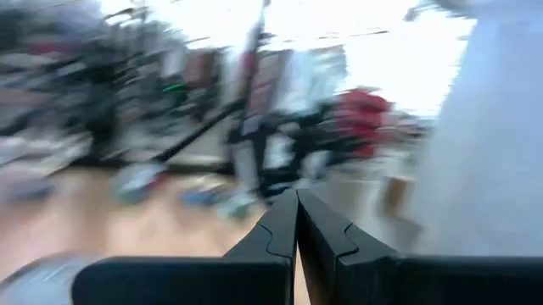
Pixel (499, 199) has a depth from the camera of 0.828 metres.
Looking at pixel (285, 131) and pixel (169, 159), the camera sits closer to pixel (169, 159).
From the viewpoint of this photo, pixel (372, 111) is 1.598 metres away.
